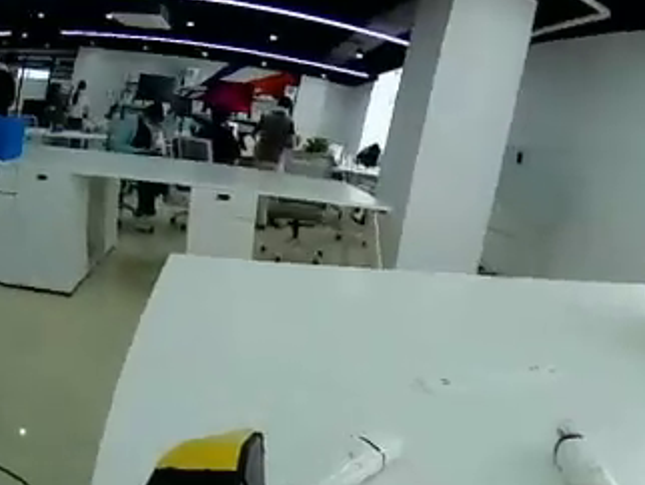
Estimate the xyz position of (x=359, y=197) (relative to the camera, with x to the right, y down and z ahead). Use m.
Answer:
(0.245, -0.298, 2.822)

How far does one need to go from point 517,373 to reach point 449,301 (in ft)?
1.18

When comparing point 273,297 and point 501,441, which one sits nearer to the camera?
point 501,441

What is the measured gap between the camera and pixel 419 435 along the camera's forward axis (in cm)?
47.8

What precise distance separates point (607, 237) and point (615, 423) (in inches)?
101.88

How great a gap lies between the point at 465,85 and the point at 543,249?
1.51 metres

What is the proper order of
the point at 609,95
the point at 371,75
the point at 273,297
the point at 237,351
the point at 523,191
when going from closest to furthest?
the point at 237,351, the point at 273,297, the point at 609,95, the point at 523,191, the point at 371,75

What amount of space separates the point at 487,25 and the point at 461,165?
1.05 meters

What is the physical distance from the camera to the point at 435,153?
2.75 meters

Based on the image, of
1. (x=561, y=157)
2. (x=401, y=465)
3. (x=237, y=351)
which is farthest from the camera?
(x=561, y=157)

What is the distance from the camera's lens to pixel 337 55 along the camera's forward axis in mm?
5494

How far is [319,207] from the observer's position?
12.264ft

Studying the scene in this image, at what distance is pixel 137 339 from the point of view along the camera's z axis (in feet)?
2.04

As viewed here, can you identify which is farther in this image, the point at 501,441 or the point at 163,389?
the point at 163,389

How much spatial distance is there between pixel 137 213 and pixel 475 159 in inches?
124.18

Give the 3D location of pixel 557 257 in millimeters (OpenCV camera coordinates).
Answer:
(1836, 124, 2960)

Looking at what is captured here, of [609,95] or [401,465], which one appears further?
[609,95]

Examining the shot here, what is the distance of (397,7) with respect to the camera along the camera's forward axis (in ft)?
13.10

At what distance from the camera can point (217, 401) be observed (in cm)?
51.1

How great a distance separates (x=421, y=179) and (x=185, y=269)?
213.8 cm

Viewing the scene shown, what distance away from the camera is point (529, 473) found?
398 mm

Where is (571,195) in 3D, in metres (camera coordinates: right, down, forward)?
(1.920, -0.379, 2.870)

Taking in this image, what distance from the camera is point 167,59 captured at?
5.62 m
